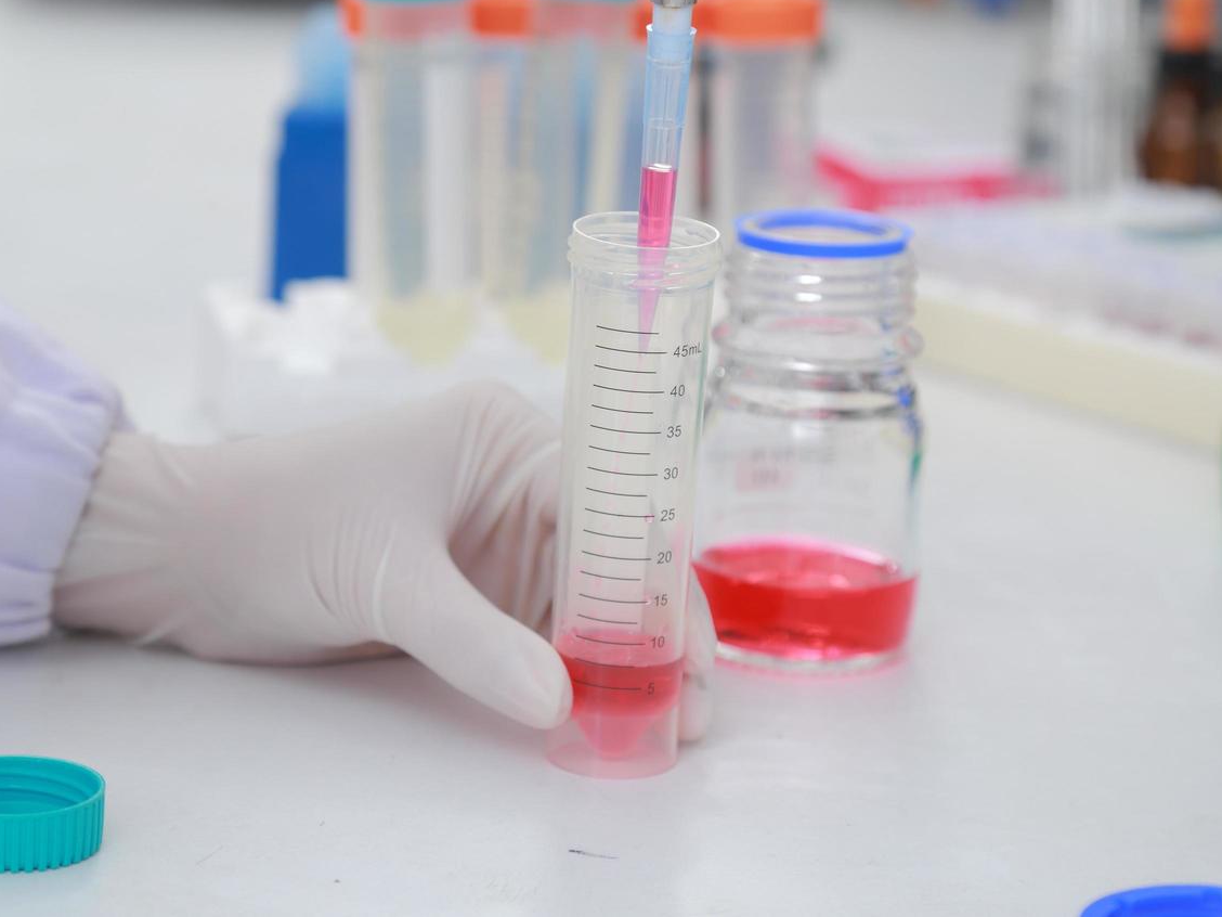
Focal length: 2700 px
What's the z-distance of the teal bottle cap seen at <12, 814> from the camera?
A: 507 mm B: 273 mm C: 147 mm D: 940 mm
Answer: A
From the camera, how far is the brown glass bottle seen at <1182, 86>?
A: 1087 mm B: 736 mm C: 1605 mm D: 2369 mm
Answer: A
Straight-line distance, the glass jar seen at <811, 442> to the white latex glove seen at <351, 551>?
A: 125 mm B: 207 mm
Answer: A
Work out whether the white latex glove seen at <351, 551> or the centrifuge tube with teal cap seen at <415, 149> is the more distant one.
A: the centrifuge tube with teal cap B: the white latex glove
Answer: A
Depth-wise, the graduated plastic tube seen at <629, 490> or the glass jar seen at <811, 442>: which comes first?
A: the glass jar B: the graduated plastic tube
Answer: B
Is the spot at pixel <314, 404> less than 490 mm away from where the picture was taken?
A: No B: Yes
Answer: A
